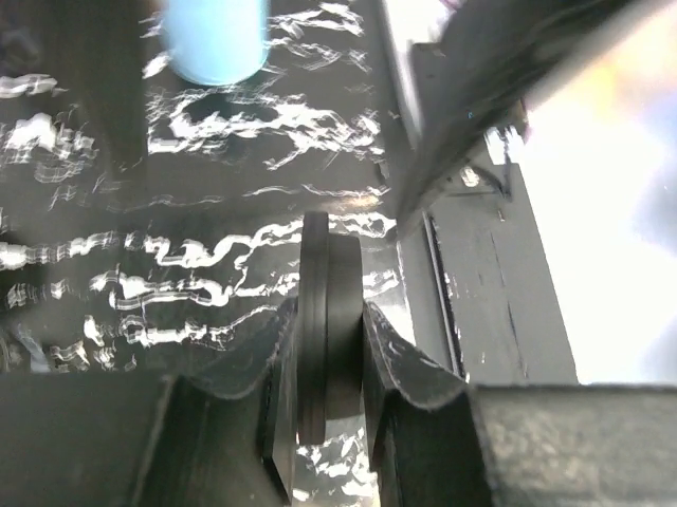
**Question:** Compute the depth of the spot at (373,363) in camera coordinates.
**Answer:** about 3.7 in

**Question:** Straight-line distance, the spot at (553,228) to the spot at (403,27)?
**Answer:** about 12.0 in

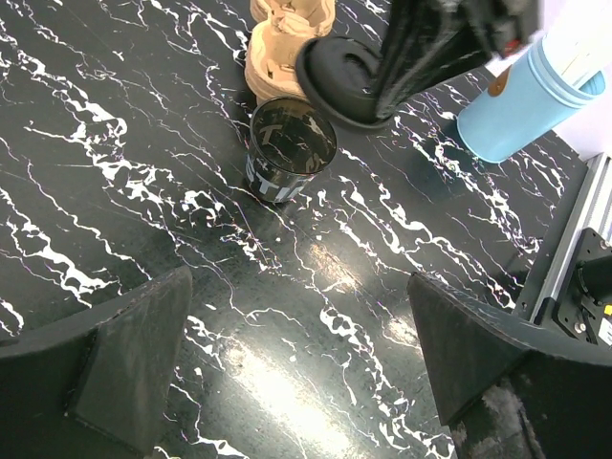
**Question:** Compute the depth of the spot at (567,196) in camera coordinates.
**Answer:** about 24.5 in

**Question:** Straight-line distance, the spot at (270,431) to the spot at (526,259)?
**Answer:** about 16.7 in

